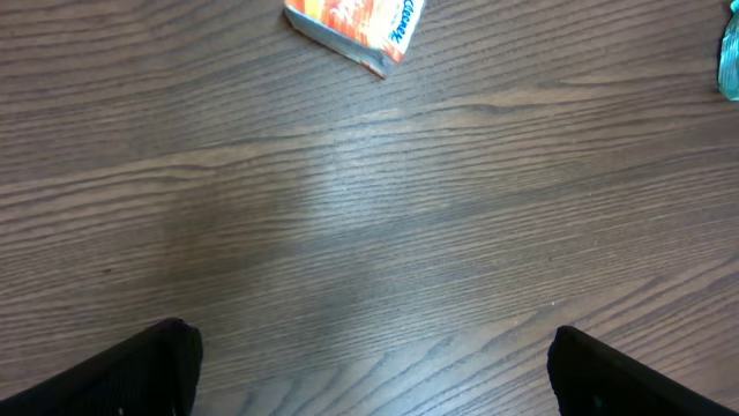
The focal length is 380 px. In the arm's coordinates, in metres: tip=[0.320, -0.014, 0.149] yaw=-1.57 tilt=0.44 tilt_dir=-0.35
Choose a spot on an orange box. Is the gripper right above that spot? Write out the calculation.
Orange box: pixel (365, 28)
Going straight down, the gripper lands at: (332, 248)
Offset right in the image ≈ 0.016 m
Offset up in the image ≈ 0.133 m
Image right, in the arm's axes = (cos(yaw), sin(yaw)) = (cos(-1.57), sin(-1.57)) = (0.001, -1.000)
Image up, in the arm's axes = (-sin(yaw), cos(yaw)) = (1.000, 0.001)
Move = offset right × image right + offset up × image up = 0.016 × (0.001, -1.000) + 0.133 × (1.000, 0.001) = (0.133, -0.016) m
Target = tip + move = (0.320, -0.014) + (0.133, -0.016) = (0.453, -0.030) m
Length of the move = √(0.133² + (-0.016)²) = 0.134 m
Lined up (within 0.02 m)? 0.134 ≥ 0.02, so no
